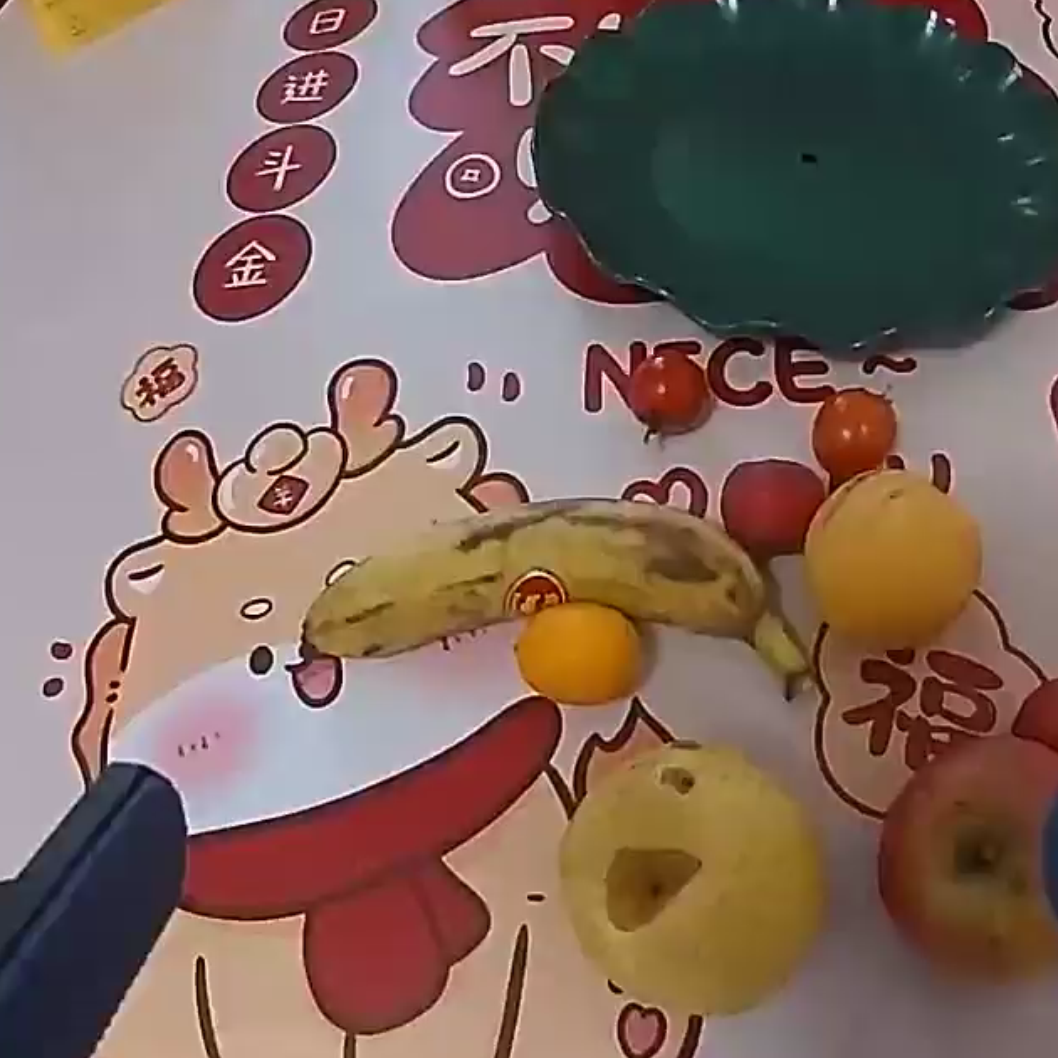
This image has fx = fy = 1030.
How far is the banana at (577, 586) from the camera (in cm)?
31.2
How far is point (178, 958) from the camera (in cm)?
27.4
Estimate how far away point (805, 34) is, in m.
0.463
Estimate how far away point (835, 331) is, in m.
0.358
